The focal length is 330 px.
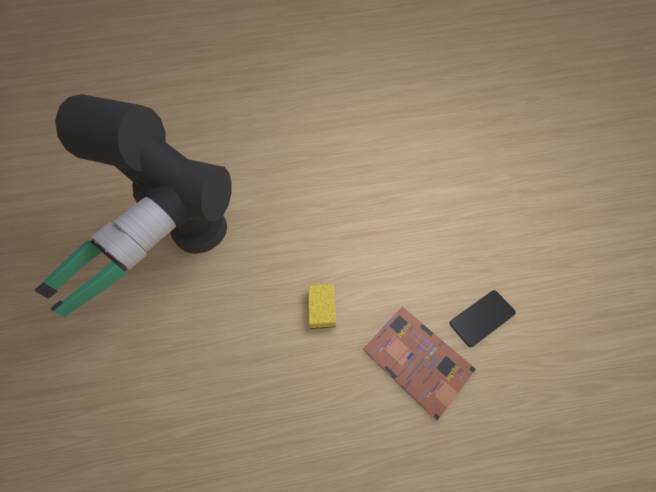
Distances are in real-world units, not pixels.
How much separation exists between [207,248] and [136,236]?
29.8cm

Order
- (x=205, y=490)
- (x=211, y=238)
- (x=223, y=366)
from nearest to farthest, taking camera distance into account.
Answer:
(x=205, y=490) → (x=223, y=366) → (x=211, y=238)

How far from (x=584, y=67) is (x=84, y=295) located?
1.63 meters

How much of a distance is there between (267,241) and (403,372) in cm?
46.5

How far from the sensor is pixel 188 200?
59.9cm

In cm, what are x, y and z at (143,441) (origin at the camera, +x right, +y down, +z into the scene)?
(-37.5, 39.6, 67.2)

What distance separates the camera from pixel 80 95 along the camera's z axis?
1.827 ft

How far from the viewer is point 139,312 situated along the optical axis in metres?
0.81

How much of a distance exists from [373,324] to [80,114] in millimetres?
677

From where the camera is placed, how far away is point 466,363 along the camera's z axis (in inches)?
28.00

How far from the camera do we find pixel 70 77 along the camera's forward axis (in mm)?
1276

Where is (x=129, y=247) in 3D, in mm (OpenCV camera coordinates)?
(-332, 2, 557)

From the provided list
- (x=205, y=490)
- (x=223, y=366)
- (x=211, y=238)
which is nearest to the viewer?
(x=205, y=490)

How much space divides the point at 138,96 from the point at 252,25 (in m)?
0.58

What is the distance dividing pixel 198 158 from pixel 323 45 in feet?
2.31

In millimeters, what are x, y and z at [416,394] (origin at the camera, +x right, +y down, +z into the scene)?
(184, 306, 686)

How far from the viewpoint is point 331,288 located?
2.538 ft

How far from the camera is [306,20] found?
55.46 inches

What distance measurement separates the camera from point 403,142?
1.04 m

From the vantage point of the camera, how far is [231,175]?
1.01 m

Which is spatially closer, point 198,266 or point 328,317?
point 328,317
